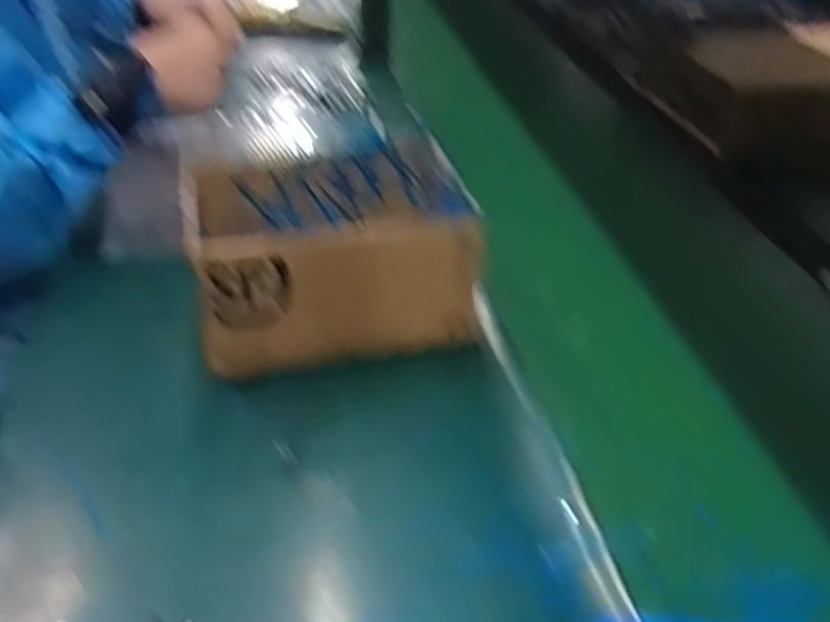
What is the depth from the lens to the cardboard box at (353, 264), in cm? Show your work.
Edge pixels: (196, 275), (483, 231)
Physical size across the line of sight ≈ 22.0 cm
Apparent size = sqrt((483 - 196)^2 + (275 - 231)^2) = 290 px
Focal length ≈ 800 px
Distance = focal length * physical size / apparent size = 800 * 22.0 / 290 = 60.7 cm
